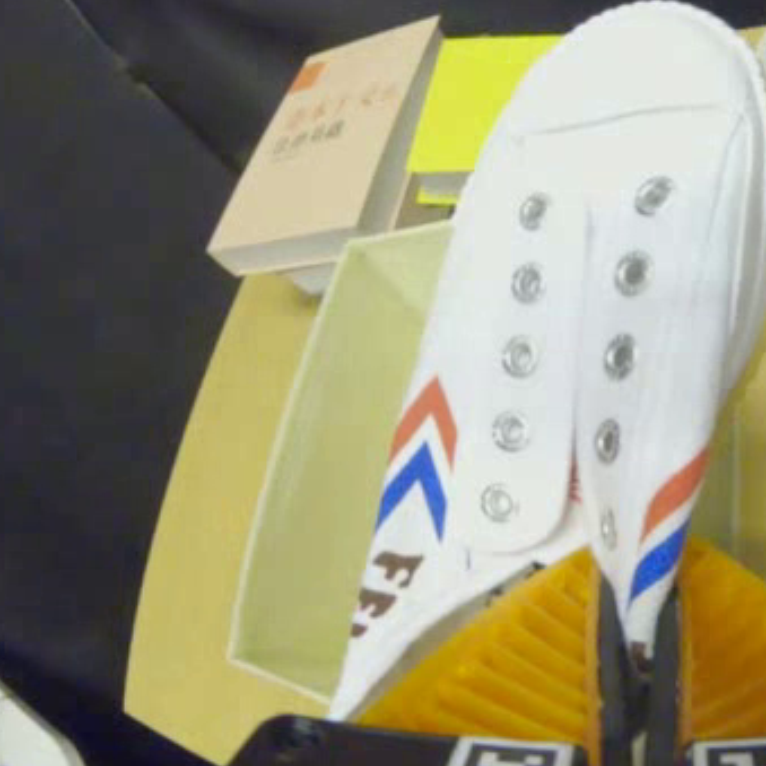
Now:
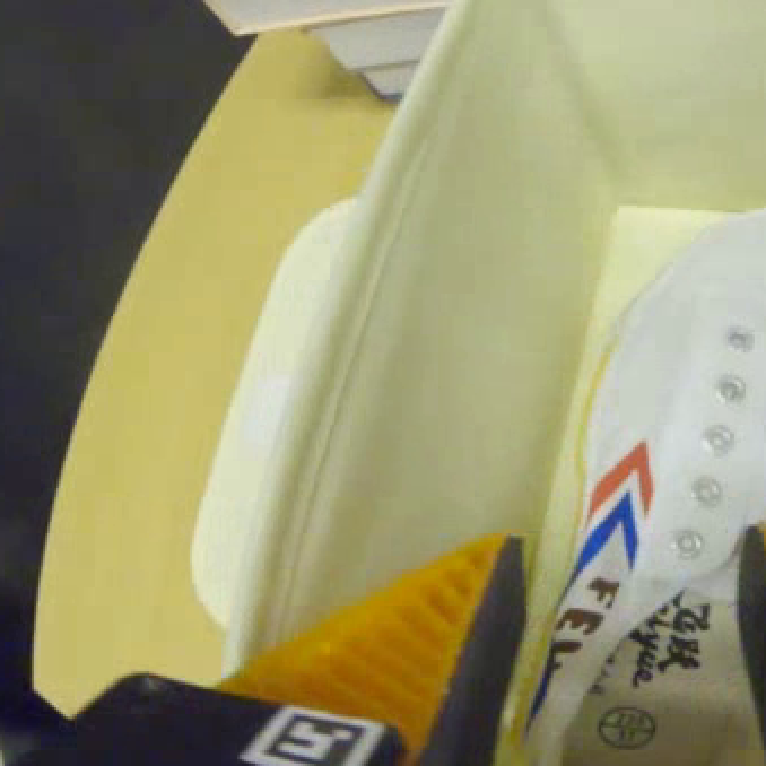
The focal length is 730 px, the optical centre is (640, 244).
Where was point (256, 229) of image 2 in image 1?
[269, 392]
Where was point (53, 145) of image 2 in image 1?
[111, 335]
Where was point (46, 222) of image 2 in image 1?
[112, 392]
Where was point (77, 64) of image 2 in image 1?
[121, 273]
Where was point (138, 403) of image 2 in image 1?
[203, 506]
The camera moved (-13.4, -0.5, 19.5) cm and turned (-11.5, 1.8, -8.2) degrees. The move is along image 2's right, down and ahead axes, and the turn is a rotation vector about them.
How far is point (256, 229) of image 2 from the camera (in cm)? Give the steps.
Same point in image 1: (269, 392)
Lens distortion: too large to triangulate
Depth ≈ 37.4 cm
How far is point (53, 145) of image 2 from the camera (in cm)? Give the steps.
Same point in image 1: (111, 335)
Lens distortion: too large to triangulate
Depth ≈ 49.6 cm
